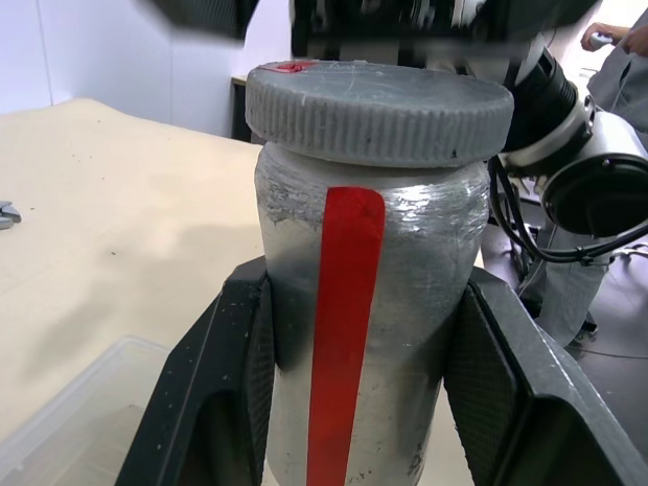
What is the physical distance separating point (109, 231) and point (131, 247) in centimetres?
3.6

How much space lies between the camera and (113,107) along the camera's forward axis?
78.1cm

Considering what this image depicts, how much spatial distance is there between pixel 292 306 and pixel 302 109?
0.04 meters

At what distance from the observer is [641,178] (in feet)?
0.84

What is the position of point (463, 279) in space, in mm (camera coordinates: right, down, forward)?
(25, 7, 74)

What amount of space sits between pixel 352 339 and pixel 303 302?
0.035 ft

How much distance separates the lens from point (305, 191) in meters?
0.07

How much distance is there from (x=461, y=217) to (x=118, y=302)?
305mm

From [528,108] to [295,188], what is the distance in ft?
0.78

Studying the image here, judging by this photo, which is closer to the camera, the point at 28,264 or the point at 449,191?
the point at 449,191

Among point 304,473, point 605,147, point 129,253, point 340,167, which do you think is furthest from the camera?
point 129,253

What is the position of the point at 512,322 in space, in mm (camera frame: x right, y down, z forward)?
(31, 13, 68)

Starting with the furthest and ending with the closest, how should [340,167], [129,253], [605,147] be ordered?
1. [129,253]
2. [605,147]
3. [340,167]

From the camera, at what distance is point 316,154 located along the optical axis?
0.06 meters

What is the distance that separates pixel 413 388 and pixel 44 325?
288 mm

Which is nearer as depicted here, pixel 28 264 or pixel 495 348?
pixel 495 348

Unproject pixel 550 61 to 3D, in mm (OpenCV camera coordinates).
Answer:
(133, -108, 239)

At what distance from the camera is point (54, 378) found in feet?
0.79

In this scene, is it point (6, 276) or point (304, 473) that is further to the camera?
point (6, 276)

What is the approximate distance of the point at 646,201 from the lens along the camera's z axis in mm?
265

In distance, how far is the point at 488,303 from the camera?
0.07 metres

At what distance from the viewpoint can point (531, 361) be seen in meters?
0.06

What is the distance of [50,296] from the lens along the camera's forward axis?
0.30 metres
